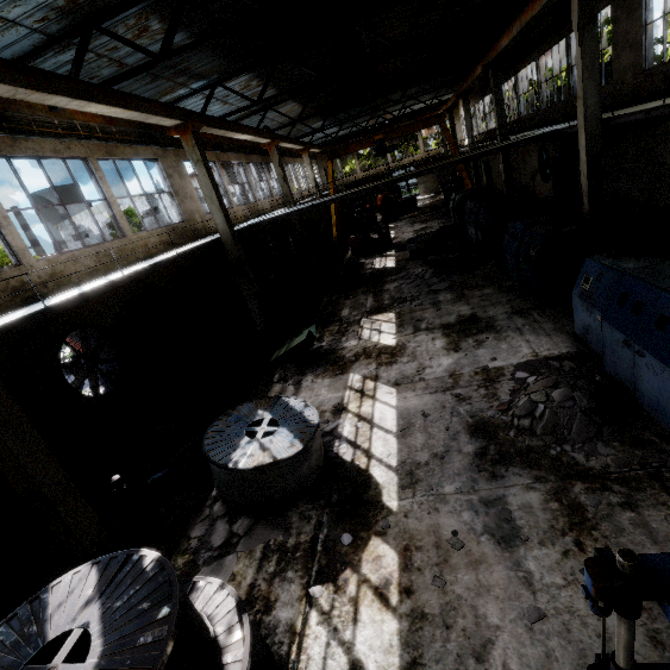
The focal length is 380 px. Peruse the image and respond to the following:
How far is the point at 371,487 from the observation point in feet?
20.3

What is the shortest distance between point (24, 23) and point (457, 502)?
12.8 meters

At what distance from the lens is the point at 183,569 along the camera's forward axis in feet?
19.1

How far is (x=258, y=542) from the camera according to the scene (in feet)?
19.3

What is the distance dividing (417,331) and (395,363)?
187 centimetres

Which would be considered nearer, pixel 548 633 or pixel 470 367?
pixel 548 633

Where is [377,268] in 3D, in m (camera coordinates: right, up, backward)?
(2.28, 3.50, -20.01)

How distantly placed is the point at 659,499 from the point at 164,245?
53.0 ft

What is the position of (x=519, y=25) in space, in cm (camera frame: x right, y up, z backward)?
(706, 1180, -1446)

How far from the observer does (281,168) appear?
2249 centimetres

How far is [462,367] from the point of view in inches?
343

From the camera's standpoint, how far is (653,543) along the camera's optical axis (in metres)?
4.17

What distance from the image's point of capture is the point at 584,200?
12.3m

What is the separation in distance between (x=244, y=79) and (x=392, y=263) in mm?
10539

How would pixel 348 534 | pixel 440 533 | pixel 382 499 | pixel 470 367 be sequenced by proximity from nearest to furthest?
1. pixel 440 533
2. pixel 348 534
3. pixel 382 499
4. pixel 470 367

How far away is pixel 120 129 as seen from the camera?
14.2 meters

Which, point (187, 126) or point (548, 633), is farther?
point (187, 126)

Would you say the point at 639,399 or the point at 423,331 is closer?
the point at 639,399

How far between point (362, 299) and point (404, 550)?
11.6 m

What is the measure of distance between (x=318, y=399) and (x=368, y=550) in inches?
176

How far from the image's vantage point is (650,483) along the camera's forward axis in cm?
481

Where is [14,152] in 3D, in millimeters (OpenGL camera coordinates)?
(-8340, 4747, -10117)

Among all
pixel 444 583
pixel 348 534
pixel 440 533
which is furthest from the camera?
pixel 348 534
